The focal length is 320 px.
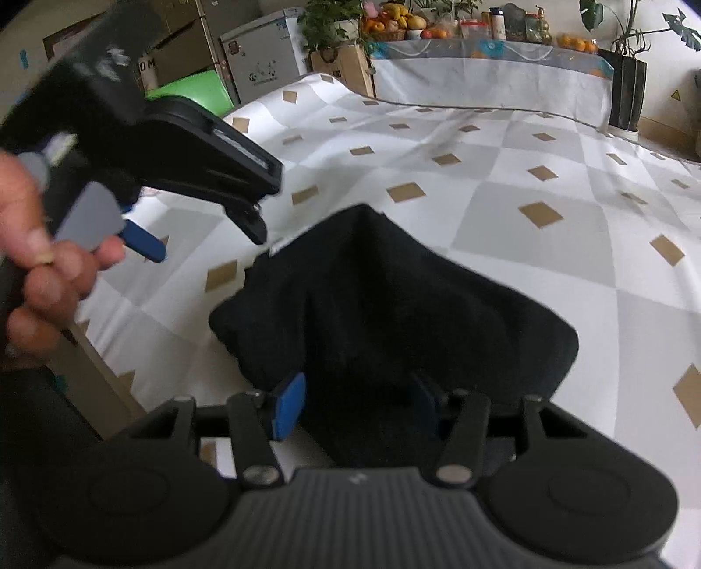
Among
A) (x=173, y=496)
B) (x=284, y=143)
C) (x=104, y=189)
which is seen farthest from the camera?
(x=284, y=143)

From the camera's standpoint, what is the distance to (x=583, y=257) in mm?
266

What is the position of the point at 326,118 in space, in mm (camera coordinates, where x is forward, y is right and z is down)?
(767, -82, -485)

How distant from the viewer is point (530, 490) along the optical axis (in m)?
0.05

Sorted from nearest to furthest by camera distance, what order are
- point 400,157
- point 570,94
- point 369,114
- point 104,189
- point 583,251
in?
point 104,189
point 583,251
point 400,157
point 369,114
point 570,94

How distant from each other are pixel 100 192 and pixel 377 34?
1.81m

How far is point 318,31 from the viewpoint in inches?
49.86

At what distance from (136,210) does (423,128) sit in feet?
2.12

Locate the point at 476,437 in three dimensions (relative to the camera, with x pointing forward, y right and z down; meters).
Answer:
(0.069, 0.028, 0.032)

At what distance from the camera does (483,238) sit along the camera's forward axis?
31.1 cm

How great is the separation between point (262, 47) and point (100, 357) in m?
1.86

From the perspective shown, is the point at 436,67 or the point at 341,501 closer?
the point at 341,501

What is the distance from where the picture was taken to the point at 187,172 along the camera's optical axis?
0.14m

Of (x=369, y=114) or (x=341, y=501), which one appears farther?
(x=369, y=114)

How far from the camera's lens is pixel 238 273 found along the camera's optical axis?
1.234ft

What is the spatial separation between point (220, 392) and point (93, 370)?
0.723 ft

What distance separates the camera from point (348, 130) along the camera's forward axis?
676 mm

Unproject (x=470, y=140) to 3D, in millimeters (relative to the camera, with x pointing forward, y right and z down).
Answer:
(573, 228, -326)

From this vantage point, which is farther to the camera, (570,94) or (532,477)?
(570,94)

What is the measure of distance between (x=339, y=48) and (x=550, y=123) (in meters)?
1.23

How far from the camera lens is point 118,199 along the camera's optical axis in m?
0.13

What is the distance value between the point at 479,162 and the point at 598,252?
0.977ft

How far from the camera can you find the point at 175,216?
498 millimetres
